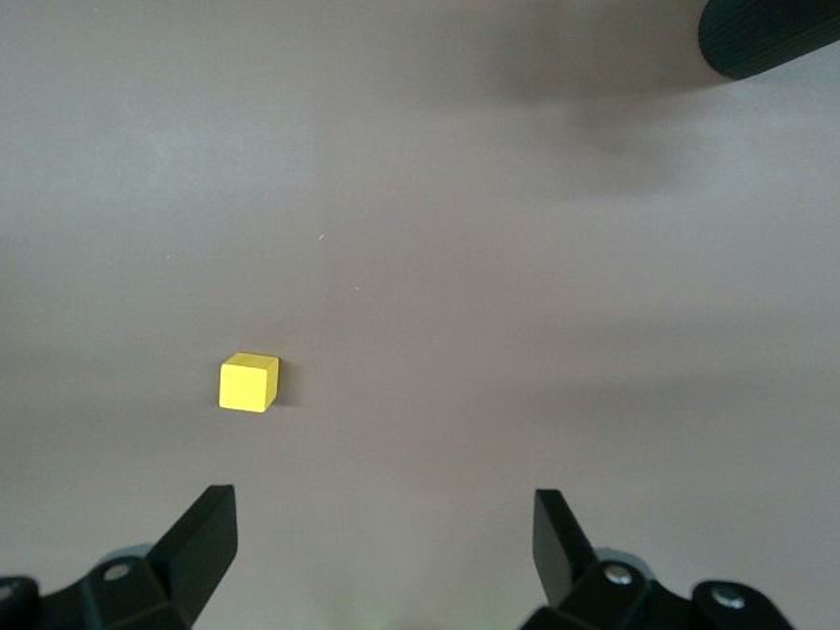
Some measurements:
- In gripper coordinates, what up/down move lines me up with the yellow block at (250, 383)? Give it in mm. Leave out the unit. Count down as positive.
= 54
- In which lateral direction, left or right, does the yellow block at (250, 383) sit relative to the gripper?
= left
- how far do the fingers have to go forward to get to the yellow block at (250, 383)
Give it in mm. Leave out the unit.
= 372
